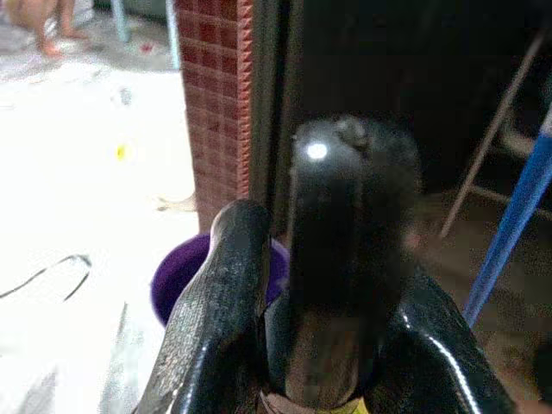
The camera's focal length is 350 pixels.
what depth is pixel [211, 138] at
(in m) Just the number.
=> 0.826
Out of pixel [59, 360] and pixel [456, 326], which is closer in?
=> pixel [456, 326]
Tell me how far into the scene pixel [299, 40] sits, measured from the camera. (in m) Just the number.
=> 0.740
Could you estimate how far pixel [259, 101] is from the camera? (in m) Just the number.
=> 0.779
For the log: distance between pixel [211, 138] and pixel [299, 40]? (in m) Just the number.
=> 0.292
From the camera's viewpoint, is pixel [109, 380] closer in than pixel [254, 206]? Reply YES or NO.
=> NO
